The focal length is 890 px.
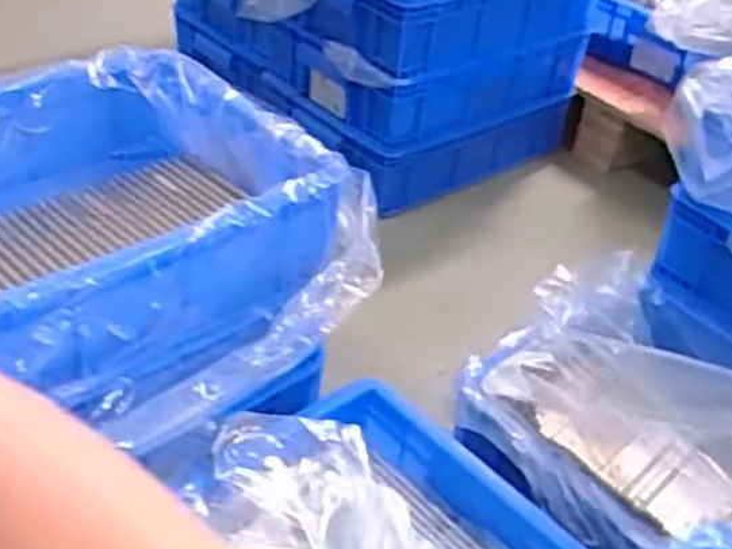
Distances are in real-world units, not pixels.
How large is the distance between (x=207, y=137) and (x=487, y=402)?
1.202 feet

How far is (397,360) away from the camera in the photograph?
1130 mm

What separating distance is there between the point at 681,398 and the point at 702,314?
0.873 feet

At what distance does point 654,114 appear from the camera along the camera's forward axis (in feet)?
4.580

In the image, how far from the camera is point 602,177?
144.8 centimetres

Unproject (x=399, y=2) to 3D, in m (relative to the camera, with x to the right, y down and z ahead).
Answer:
(0.042, -0.339, 1.103)

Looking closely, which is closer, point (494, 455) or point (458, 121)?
point (494, 455)

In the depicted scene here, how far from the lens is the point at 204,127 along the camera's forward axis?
0.851 meters

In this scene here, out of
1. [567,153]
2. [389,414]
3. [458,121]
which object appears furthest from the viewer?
[567,153]

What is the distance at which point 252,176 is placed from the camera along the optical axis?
81.8cm

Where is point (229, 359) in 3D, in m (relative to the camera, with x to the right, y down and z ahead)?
(-0.107, 0.066, 0.692)

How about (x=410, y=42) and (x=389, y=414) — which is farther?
(x=410, y=42)

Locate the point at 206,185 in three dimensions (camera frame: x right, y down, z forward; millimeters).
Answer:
(-153, -85, 850)

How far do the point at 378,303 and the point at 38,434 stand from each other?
0.866 m

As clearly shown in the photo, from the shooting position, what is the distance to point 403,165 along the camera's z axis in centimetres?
124.0

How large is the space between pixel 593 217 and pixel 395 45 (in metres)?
0.438

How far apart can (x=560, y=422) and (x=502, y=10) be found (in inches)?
24.50

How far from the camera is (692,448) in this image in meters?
0.722

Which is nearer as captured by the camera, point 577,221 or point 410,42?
point 410,42

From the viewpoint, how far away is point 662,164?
1.466 m

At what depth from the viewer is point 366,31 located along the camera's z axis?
1.155 metres

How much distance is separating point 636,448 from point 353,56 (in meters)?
0.658

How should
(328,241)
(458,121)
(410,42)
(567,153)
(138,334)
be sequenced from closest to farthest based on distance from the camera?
(138,334) → (328,241) → (410,42) → (458,121) → (567,153)
